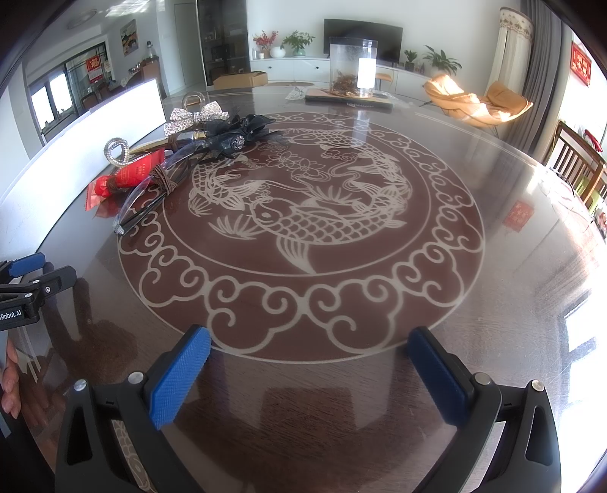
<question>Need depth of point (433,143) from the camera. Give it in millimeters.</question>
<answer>Looking through the camera, point (433,143) is about 265 mm away.</answer>
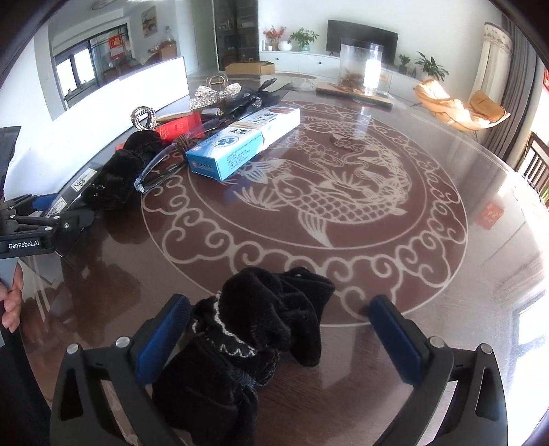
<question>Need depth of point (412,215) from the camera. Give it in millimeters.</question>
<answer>Looking through the camera, point (412,215) is about 158 mm away.</answer>
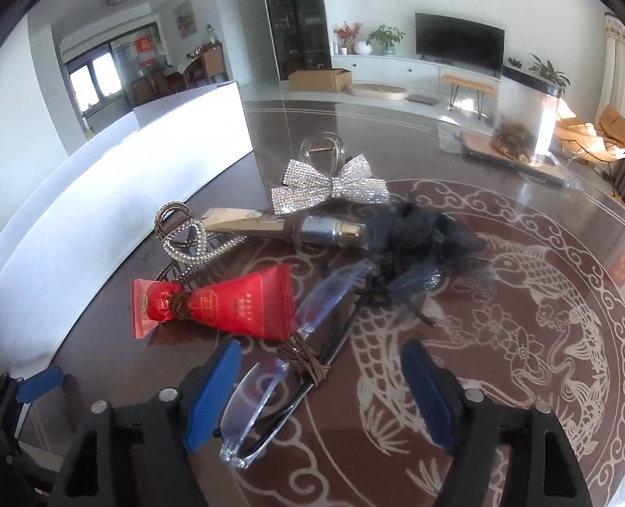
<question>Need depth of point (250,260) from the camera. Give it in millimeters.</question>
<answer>Looking through the camera, point (250,260) is about 195 mm away.</answer>
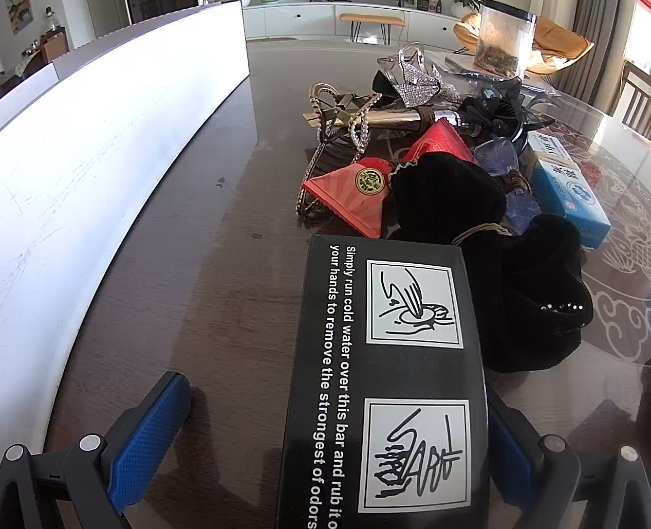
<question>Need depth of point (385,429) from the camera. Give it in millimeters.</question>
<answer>Looking through the camera, point (385,429) is about 70 mm away.</answer>
